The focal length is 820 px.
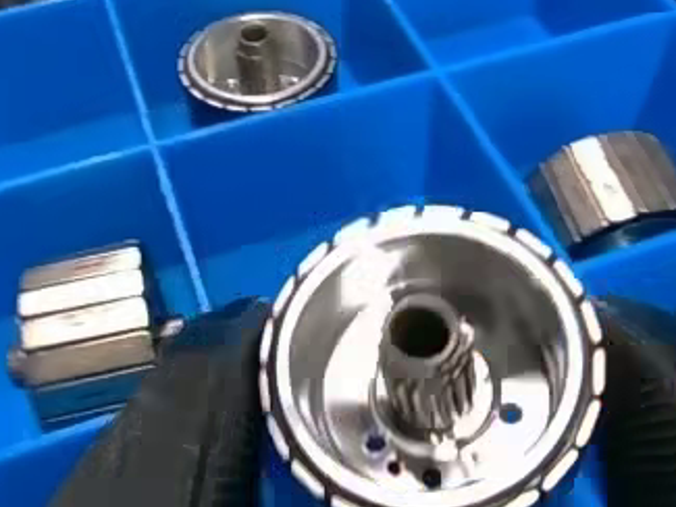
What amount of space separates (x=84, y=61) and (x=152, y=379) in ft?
0.36

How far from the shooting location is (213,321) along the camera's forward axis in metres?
0.09

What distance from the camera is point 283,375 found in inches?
3.56

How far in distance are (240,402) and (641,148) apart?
96 millimetres

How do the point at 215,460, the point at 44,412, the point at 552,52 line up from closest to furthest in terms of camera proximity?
the point at 215,460 → the point at 44,412 → the point at 552,52

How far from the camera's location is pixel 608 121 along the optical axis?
0.554 feet

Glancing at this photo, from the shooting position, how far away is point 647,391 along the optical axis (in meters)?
0.08

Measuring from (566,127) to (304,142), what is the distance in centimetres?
5.6

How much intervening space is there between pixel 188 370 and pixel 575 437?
0.04 m

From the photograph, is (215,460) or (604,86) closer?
(215,460)

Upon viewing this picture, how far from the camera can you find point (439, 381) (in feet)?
0.27

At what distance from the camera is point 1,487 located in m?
0.11

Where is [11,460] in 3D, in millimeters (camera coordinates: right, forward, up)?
(-42, 106, -27)

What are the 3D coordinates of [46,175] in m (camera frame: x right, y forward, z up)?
(-0.048, 0.134, 0.013)

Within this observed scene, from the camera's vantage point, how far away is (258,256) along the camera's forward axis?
15.8 centimetres

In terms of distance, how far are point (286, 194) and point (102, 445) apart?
0.09m

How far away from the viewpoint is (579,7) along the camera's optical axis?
186 mm

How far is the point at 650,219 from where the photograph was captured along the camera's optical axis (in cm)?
13.8

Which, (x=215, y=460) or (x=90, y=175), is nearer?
(x=215, y=460)

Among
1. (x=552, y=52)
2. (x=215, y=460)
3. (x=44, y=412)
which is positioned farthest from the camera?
(x=552, y=52)

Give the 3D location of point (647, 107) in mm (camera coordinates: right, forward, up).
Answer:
(64, 169, 30)

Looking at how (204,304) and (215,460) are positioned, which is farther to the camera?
(204,304)
